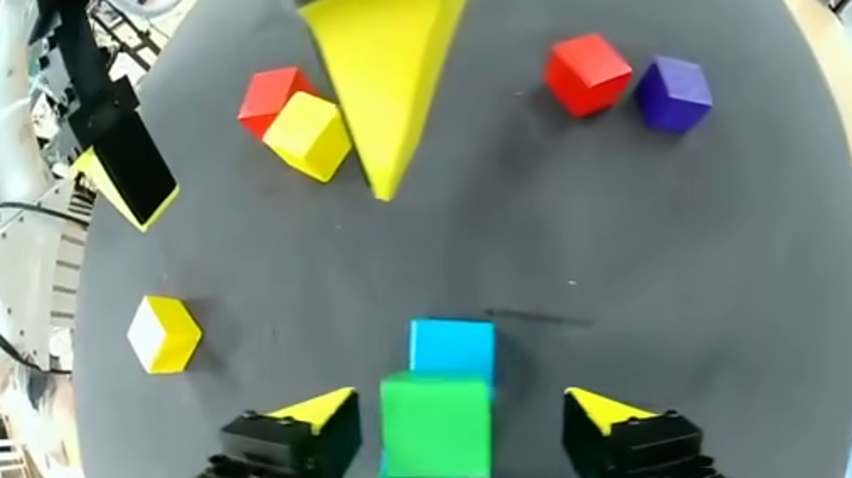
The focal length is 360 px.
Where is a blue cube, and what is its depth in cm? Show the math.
Pixel: (450, 347)
Endpoints: (410, 354), (494, 354)
Size in pixels = 494 - 410 = 84 px
Real size ~ 3.0 cm
Depth = focal length * real size / size in pixels = 360 * 3.0 / 84 = 12.9 cm
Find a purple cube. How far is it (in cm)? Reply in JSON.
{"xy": [674, 93], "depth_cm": 14.3}
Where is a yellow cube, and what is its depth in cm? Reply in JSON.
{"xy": [307, 137], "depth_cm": 13.9}
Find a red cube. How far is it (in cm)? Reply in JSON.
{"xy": [588, 76], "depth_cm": 14.5}
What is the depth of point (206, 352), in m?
0.15
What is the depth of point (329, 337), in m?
0.15
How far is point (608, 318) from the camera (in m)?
0.16
